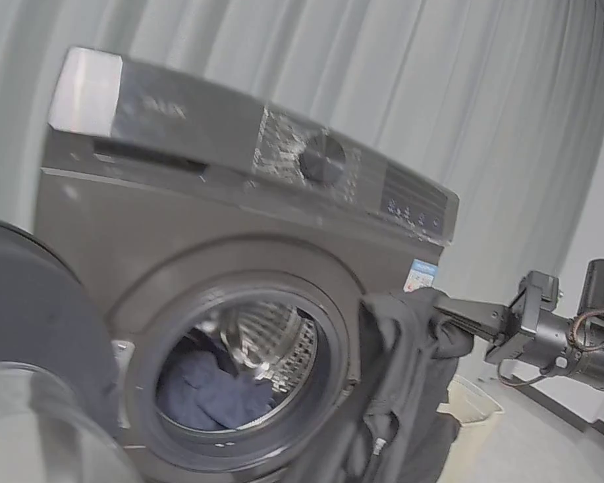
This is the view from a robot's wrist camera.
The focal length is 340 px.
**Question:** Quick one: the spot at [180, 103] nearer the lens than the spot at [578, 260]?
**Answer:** Yes.

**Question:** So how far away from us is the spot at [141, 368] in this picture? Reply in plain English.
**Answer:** 38.1 centimetres, roughly.

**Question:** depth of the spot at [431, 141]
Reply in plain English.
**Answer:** Estimated at 124.9 centimetres.

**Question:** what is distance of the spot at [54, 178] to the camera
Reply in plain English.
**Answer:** It's about 30.2 centimetres away.

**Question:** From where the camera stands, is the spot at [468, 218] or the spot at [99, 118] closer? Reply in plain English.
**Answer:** Pretty sure it's the spot at [99, 118].

